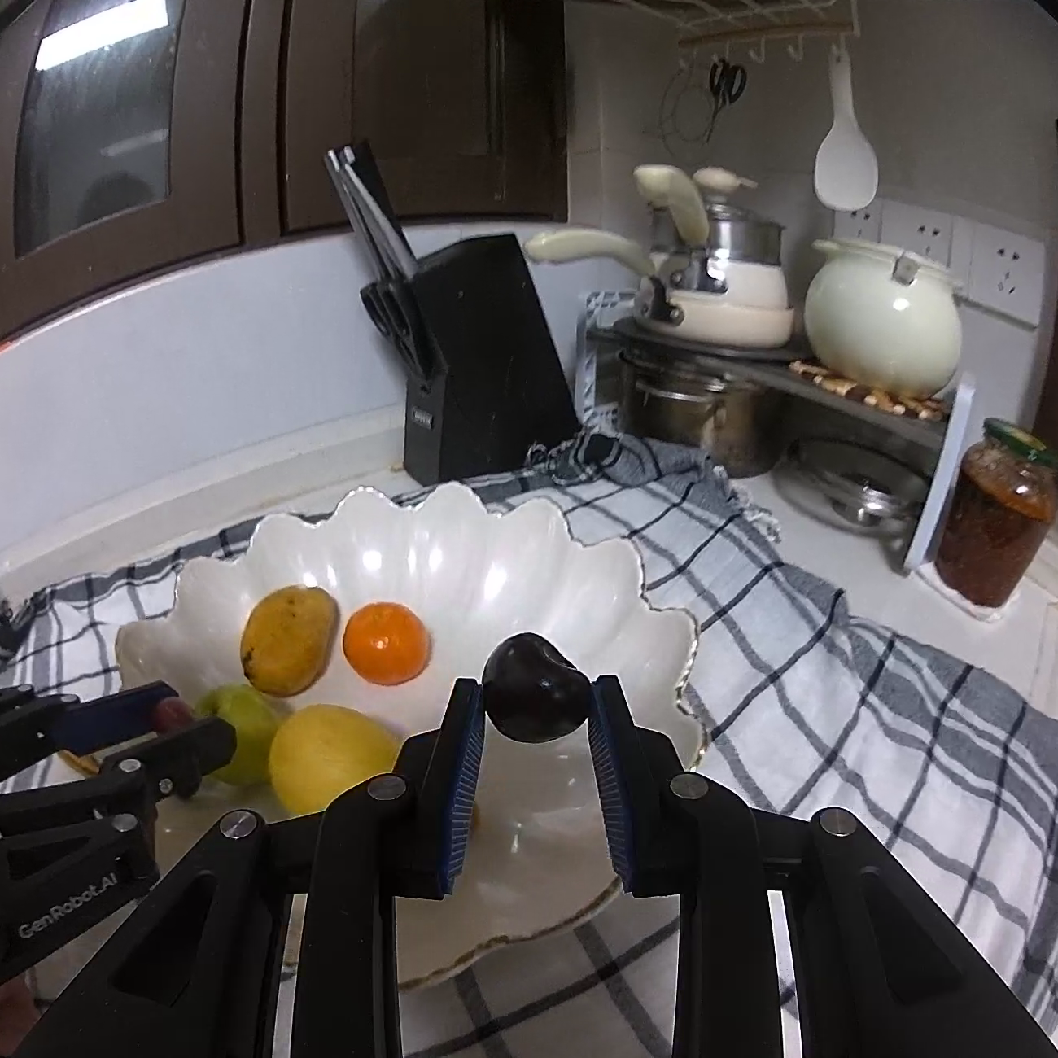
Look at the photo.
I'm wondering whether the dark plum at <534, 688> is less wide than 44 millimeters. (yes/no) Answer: Yes.
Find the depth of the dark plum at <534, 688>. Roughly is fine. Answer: ~11 centimeters.
